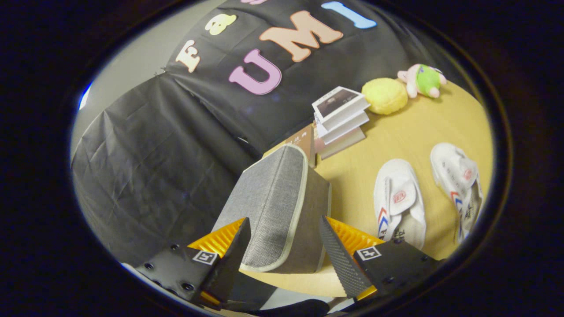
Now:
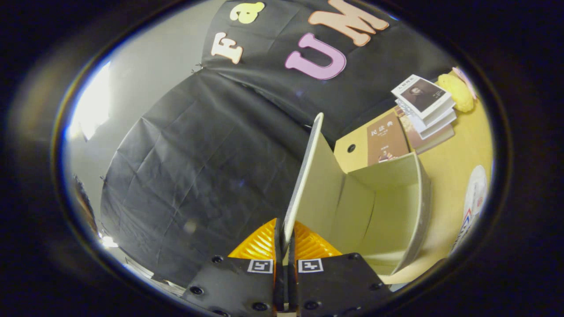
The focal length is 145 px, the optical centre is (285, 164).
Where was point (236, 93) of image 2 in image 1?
[183, 101]
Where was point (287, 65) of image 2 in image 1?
[230, 79]
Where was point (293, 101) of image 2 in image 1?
[229, 113]
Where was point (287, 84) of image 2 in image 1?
[227, 97]
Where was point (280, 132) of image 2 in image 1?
[211, 141]
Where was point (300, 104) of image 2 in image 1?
[235, 117]
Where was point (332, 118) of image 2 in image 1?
[263, 132]
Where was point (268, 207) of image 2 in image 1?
[194, 209]
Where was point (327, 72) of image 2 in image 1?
[262, 88]
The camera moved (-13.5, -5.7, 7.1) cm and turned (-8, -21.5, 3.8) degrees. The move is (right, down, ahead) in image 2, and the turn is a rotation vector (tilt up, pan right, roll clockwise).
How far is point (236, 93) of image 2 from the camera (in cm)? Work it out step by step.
In image 1: (183, 101)
Lens distortion: too large to triangulate
Depth by eye ≈ 88.0 cm
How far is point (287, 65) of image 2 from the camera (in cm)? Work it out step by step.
In image 1: (230, 79)
Lens distortion: too large to triangulate
Depth by eye ≈ 66.8 cm
